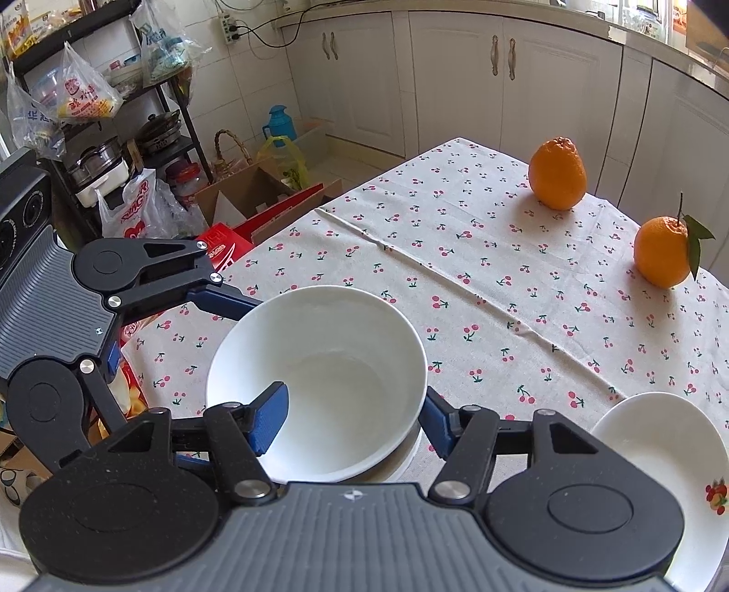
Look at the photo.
Q1. Identify the one closer to the camera: the spot at pixel (520, 283) or the spot at pixel (325, 117).
A1. The spot at pixel (520, 283) is the nearer one.

Q2. Need to know the nearer one: the spot at pixel (388, 256) or the spot at pixel (494, 95).
A2. That would be the spot at pixel (388, 256).

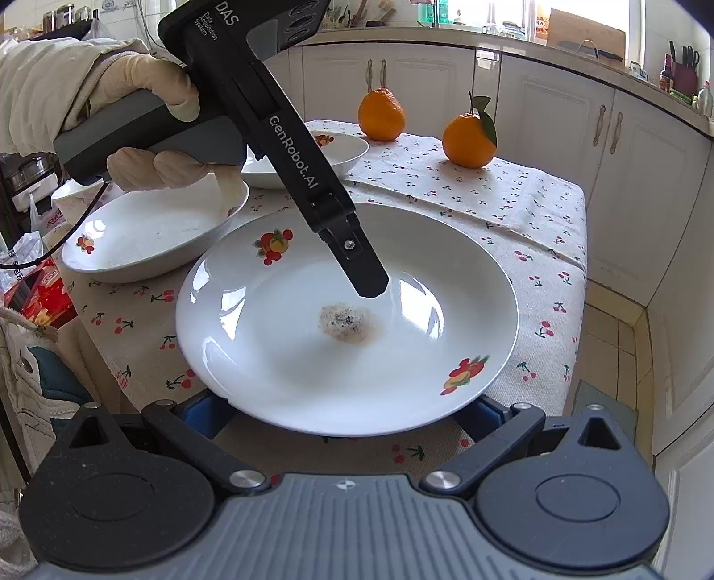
Q3. Identify the one closer to the camera: the spot at pixel (129, 116) or the spot at pixel (566, 252).
A3. The spot at pixel (129, 116) is the nearer one.

Q4. Need to know the nearer one: the spot at pixel (426, 242) or the spot at pixel (276, 369).
A4. That would be the spot at pixel (276, 369).

